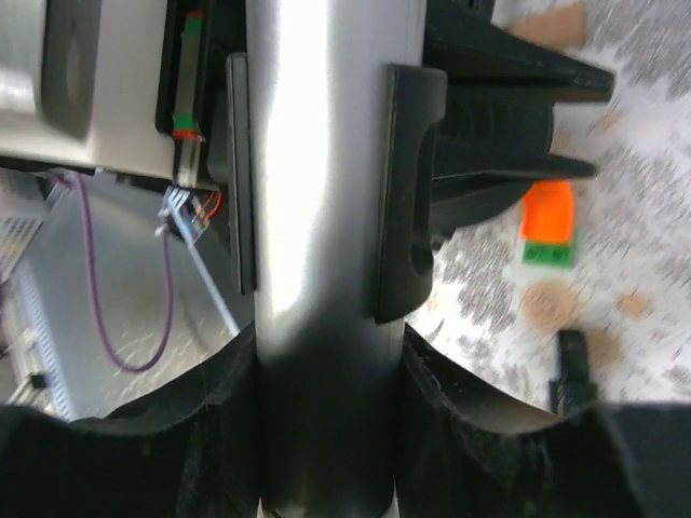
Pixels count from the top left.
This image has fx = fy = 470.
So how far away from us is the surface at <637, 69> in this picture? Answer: From the lens, the surface at <637, 69> is about 0.342 metres away.
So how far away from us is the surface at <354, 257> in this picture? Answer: From the lens, the surface at <354, 257> is about 0.092 metres away.
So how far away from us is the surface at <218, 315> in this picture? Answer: From the lens, the surface at <218, 315> is about 0.533 metres away.
